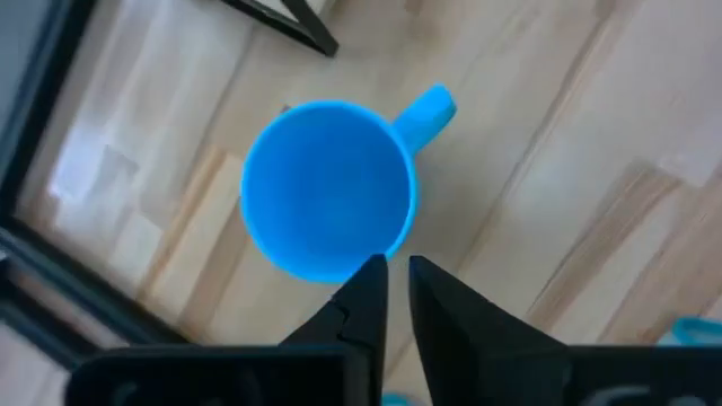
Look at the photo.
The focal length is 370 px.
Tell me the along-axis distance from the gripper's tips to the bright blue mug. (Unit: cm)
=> Approximately 10.6 cm
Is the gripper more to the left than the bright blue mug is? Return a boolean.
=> False
